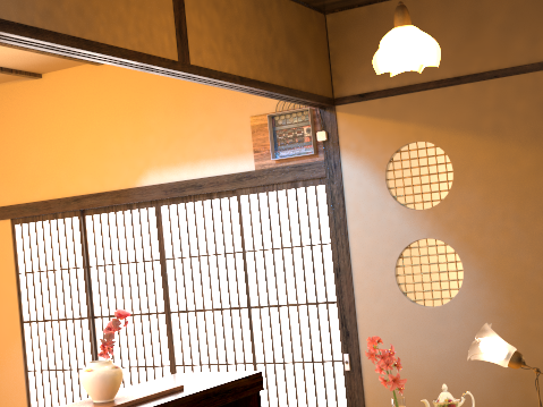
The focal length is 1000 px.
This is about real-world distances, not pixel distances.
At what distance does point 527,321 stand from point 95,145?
326cm

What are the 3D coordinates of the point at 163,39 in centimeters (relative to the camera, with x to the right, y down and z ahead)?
(-50, -76, 467)

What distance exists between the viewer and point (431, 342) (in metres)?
6.25

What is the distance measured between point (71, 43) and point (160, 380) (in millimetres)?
1795

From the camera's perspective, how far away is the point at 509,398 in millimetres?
6049

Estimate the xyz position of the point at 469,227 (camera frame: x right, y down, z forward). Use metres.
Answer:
(1.18, 0.14, 6.15)

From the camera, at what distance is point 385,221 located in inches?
251

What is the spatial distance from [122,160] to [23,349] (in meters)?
1.73

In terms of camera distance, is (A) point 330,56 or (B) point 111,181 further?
(B) point 111,181

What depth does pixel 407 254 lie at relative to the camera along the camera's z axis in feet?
25.6

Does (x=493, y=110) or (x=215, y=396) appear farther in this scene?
(x=493, y=110)

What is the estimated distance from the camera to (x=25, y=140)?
24.9 ft

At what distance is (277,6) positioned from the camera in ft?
19.3

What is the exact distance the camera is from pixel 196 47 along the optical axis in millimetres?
4947

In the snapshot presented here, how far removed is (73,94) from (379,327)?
2.86 metres

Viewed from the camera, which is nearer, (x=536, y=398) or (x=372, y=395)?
(x=536, y=398)

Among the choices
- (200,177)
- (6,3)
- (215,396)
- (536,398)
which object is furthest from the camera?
(200,177)

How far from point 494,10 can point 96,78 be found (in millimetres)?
2860

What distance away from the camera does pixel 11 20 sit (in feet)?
12.0

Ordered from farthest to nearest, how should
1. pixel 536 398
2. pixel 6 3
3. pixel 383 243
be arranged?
1. pixel 383 243
2. pixel 536 398
3. pixel 6 3

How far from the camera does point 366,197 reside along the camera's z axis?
6.43m

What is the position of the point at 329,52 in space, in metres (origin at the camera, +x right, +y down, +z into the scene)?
(0.36, -0.96, 6.53)

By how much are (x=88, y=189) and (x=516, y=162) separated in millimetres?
3058
